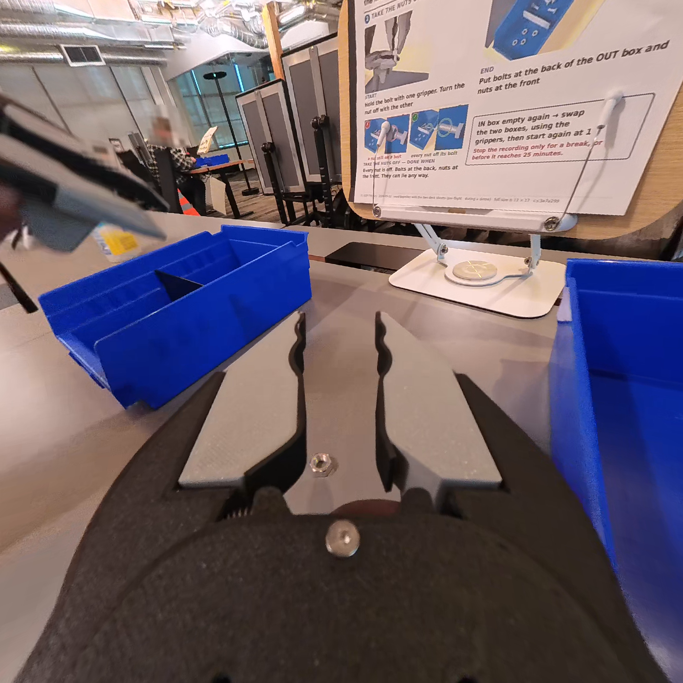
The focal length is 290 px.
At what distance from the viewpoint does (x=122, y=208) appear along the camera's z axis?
0.661ft

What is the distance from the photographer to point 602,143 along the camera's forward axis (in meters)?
0.227

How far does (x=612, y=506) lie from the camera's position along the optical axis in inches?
7.18

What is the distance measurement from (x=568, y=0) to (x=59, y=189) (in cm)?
37.6

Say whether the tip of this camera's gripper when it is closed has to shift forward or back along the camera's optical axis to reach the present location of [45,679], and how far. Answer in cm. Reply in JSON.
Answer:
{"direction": "back", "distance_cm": 11.4}

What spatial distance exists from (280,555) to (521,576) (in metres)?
0.039

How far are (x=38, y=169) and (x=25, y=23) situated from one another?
7151mm

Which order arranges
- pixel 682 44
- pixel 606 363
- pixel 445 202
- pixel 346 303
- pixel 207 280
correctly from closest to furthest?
1. pixel 682 44
2. pixel 606 363
3. pixel 445 202
4. pixel 346 303
5. pixel 207 280

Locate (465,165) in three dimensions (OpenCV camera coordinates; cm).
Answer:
(12.7, -18.0, 29.5)

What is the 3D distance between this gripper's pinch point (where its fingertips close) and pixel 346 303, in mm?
284

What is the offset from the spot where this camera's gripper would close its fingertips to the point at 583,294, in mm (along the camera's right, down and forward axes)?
(205, -26, 90)

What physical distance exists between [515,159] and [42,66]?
26.759 feet

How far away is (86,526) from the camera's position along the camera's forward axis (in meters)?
0.223

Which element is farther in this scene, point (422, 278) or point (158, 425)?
point (422, 278)

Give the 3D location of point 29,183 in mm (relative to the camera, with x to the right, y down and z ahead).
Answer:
(-182, -92, 167)

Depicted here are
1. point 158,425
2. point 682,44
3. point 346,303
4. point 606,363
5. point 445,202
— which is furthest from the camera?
point 346,303

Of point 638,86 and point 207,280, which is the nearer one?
point 638,86

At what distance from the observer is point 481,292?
39.7cm

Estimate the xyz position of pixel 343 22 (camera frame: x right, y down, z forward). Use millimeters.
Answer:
(2, -354, 318)

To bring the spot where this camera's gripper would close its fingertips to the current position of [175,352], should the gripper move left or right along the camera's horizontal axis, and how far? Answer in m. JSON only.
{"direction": "left", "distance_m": 0.174}

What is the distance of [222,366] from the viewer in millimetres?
356

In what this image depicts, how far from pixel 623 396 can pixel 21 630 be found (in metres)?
0.461

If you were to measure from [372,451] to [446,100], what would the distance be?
0.343m

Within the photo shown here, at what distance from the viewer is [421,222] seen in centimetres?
33.7

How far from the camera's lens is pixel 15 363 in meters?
0.437

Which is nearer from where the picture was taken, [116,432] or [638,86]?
[638,86]

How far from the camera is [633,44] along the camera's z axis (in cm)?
20.1
